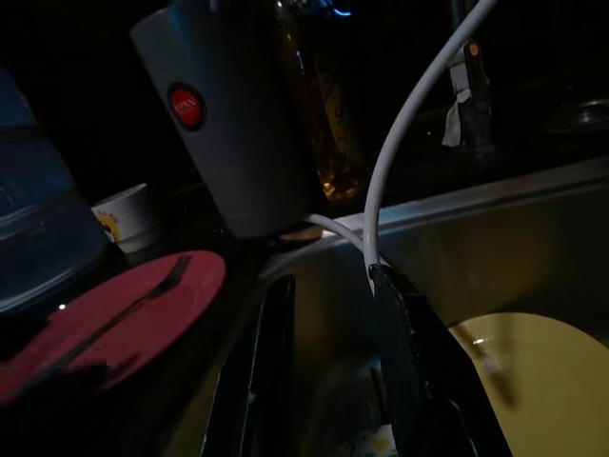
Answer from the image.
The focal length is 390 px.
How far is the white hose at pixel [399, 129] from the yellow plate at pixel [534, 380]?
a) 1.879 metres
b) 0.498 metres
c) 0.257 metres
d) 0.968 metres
c)
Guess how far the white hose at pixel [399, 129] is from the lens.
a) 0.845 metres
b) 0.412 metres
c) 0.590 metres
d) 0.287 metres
d)
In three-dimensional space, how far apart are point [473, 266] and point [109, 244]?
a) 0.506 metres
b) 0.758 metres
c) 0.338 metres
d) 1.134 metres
a)
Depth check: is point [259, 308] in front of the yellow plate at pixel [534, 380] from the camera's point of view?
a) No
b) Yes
b)
